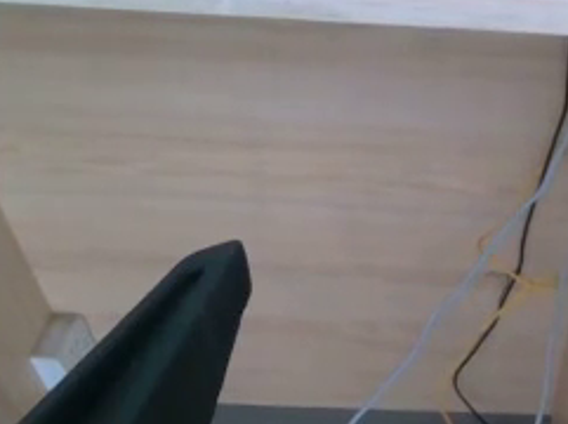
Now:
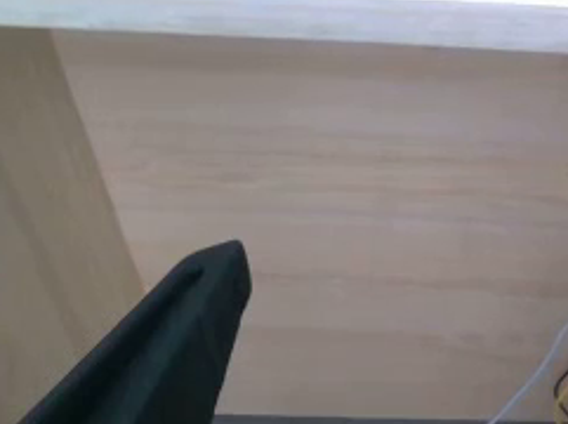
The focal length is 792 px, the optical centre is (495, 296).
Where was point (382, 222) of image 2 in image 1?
[259, 206]
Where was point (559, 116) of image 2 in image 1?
[421, 101]
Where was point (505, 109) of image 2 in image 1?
[366, 93]
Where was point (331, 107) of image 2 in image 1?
[191, 88]
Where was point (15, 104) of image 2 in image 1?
out of view
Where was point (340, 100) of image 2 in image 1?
[199, 81]
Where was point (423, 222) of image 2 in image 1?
[299, 207]
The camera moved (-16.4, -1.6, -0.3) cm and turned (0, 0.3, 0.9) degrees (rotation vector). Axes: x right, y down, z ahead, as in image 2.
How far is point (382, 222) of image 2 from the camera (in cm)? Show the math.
Same point in image 1: (259, 206)
Lens distortion: small
Corrected for the turn = (259, 206) rotated by (0, -0.3, -0.9) degrees = (253, 210)
Parallax in x = 253 - 382 = -129 px
Pixels from centre = 253 - 495 = -242 px
Depth = (focal length * move right - pixels from centre * move ahead) / parallax = (792 * (-16.4) - (-242) * (-0.3)) / (-129) = (-12988.8 - 72.6) / (-129) = -13061.4 / (-129) = 101.3 cm
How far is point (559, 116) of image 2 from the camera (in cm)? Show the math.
Same point in image 1: (421, 101)
Lens distortion: small
Corrected for the turn = (421, 101) rotated by (0, -0.3, -0.9) degrees = (414, 102)
Parallax in x = 414 - 559 = -145 px
Pixels from centre = 414 - 495 = -81 px
Depth = (focal length * move right - pixels from centre * move ahead) / parallax = (792 * (-16.4) - (-81) * (-0.3)) / (-145) = (-12988.8 - 24.3) / (-145) = -13013.1 / (-145) = 89.7 cm
